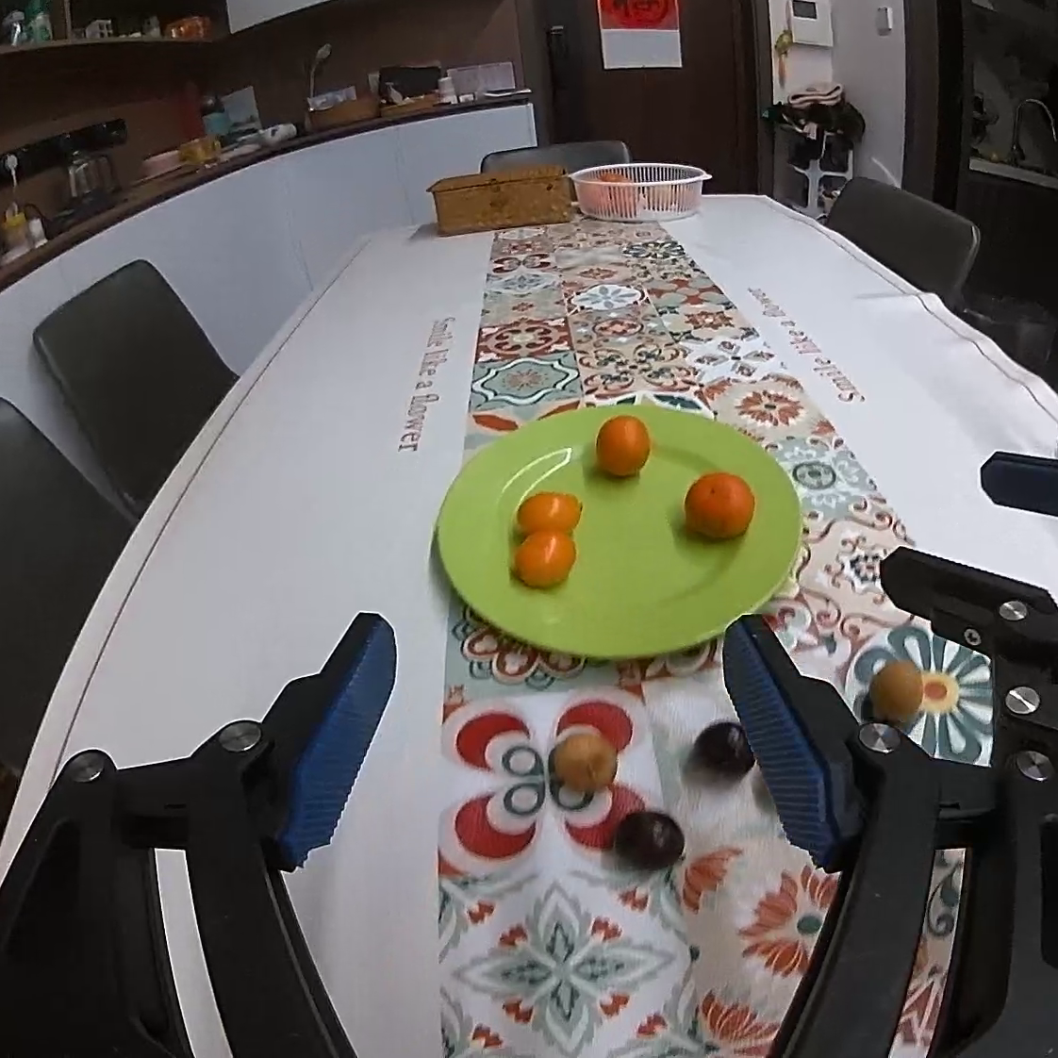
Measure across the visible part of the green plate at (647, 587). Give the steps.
Physical size ≈ 21.4 cm
Edges: (437, 532), (801, 532)
Size in pixels = 801 − 437 = 364 px
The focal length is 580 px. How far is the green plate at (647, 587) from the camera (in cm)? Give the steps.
Distance from the camera = focal length × physical size ÷ size in pixels = 580 × 21.4 ÷ 364 = 34.1 cm
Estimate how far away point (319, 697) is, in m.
0.089
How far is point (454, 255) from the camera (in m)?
0.897
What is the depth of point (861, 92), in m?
1.625
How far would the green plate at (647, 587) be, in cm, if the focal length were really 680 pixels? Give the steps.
Distance from the camera = focal length × physical size ÷ size in pixels = 680 × 21.4 ÷ 364 = 40.0 cm
